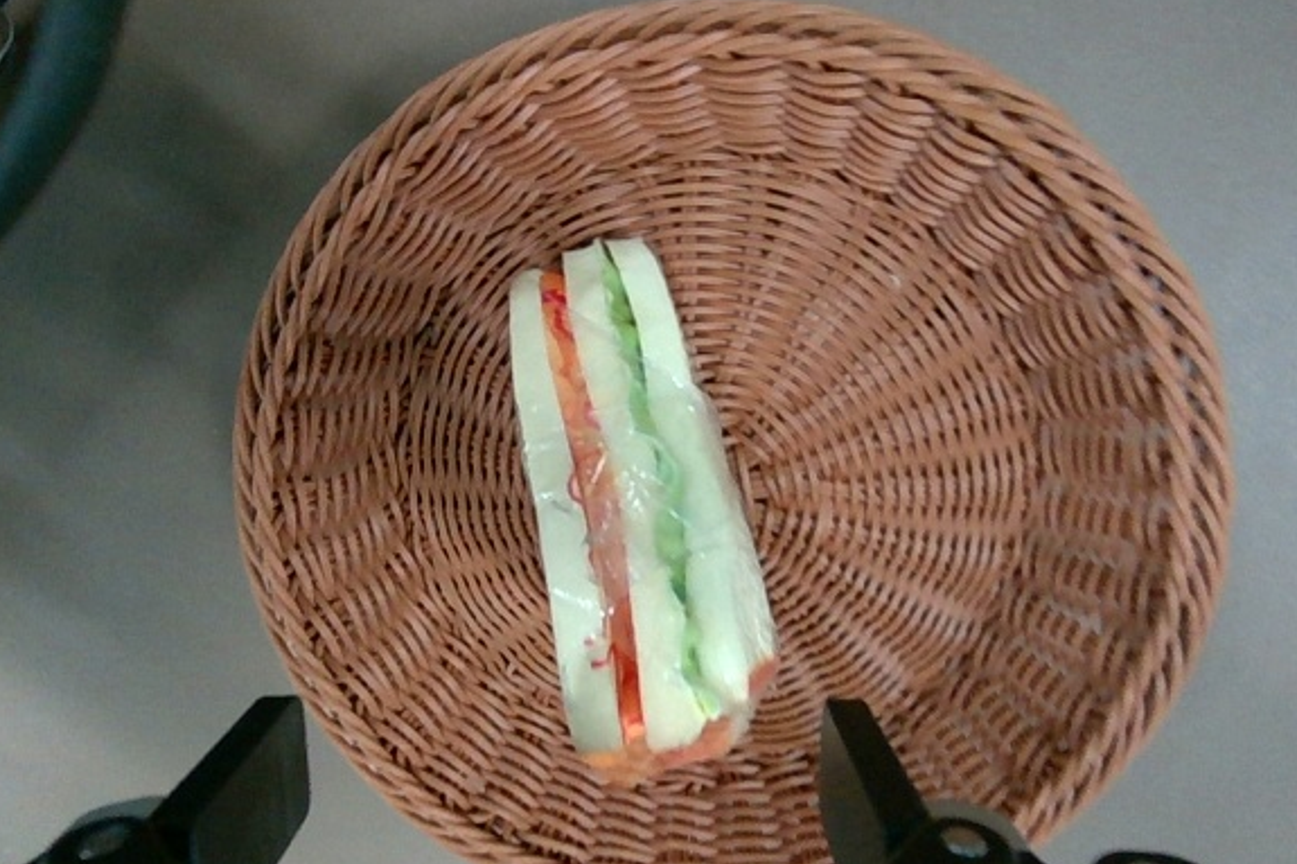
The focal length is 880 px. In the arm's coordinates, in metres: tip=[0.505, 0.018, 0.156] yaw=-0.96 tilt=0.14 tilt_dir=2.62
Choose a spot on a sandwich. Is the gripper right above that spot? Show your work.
Sandwich: at (637, 508)
Spot straight below the gripper: (605, 614)
Offset right in the picture: about 0.006 m
Offset up in the picture: about 0.020 m
Picture right, in the arm's axes = (cos(yaw), sin(yaw)) = (cos(-0.96), sin(-0.96)) = (0.574, -0.819)
Picture up, in the arm's axes = (-sin(yaw), cos(yaw)) = (0.819, 0.574)
Move = offset right * picture right + offset up * picture up = 0.006 * (0.574, -0.819) + 0.020 * (0.819, 0.574) = (0.020, 0.007) m
New position = tip + move = (0.505, 0.018) + (0.020, 0.007) = (0.525, 0.025) m
Length of the move = sqrt(0.020^2 + 0.007^2) = 0.021 m
Lined up (within 0.02 m)? 0.021 >= 0.02, so no
